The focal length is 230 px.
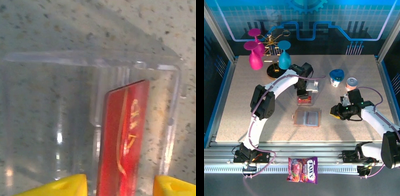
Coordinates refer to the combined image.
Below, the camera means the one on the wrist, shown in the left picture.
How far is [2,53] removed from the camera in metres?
0.142

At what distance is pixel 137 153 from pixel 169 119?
3.0 centimetres

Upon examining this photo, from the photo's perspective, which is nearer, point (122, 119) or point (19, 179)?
point (122, 119)

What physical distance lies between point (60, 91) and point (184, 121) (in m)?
0.082

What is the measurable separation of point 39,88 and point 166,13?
8.8 centimetres

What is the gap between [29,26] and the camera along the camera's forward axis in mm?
137

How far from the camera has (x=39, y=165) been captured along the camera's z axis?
6.24 inches

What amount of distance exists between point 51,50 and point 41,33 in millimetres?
11

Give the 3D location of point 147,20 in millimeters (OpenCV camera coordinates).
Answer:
(29, -45, 132)

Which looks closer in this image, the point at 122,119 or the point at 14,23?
the point at 122,119

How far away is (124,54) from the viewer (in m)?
0.137

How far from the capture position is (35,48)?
0.140m

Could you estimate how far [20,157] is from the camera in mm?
158

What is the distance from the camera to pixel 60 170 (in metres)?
0.158

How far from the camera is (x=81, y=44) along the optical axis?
0.451 feet

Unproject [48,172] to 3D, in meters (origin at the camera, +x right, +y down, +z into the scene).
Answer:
(-0.034, 0.051, 0.159)

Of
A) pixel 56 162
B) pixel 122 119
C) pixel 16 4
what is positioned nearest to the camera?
pixel 122 119
